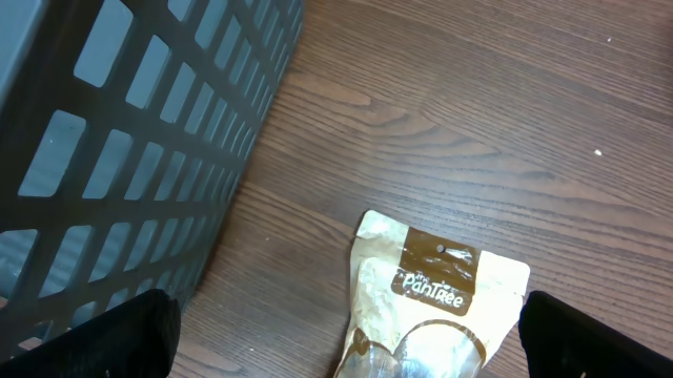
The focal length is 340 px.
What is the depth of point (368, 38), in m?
0.341
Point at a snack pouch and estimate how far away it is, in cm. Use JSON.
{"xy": [437, 290], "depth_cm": 30.0}
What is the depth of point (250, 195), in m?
0.332
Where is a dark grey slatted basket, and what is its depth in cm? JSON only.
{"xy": [141, 78], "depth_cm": 12.3}
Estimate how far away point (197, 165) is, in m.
0.199
